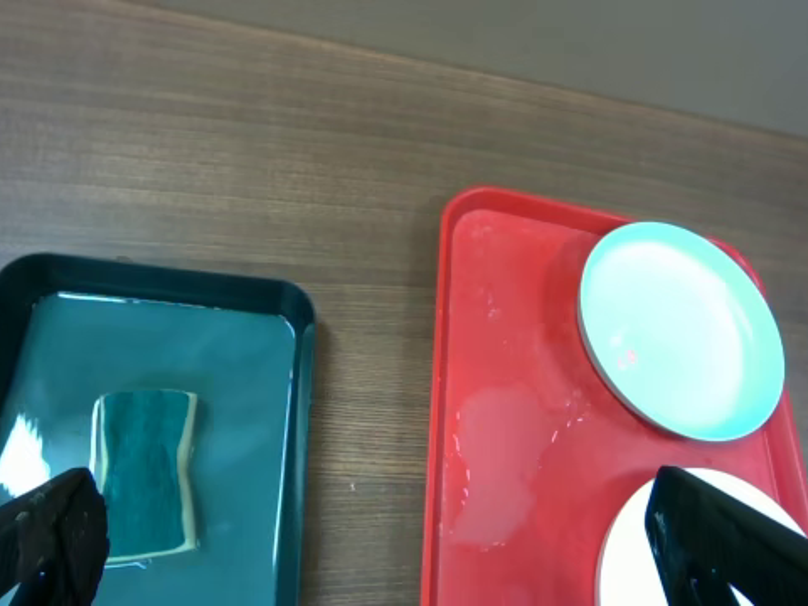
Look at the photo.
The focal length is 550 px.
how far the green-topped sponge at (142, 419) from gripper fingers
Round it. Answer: Distance is 10 in.
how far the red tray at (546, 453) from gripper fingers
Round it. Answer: Distance is 13 in.
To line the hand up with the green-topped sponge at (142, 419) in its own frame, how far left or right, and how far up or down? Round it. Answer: It's 5 in to the left and 5 in down in the gripper's frame.
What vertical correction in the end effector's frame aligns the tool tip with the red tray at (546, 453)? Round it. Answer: The gripper's vertical error to the red tray at (546, 453), expressed in its own frame, is 7 in down.
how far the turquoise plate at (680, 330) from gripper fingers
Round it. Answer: Distance is 17 in.
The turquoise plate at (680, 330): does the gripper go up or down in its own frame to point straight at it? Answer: For pointing at the turquoise plate at (680, 330), the required vertical shift in the gripper frame is down.
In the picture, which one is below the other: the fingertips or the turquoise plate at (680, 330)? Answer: In the picture, the fingertips are below the turquoise plate at (680, 330).
